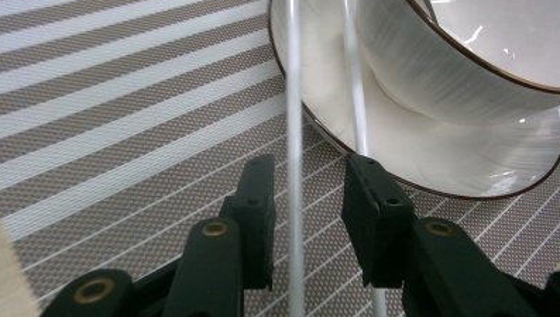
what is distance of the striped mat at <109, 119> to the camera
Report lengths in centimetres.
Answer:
14.5cm from the camera.
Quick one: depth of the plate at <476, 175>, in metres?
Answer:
Estimated at 0.161m.
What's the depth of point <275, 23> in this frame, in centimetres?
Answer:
15.3cm from the camera.
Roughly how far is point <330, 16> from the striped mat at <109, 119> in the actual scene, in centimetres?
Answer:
About 14.4cm.
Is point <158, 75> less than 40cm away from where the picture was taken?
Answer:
yes
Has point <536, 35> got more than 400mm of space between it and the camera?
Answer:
no
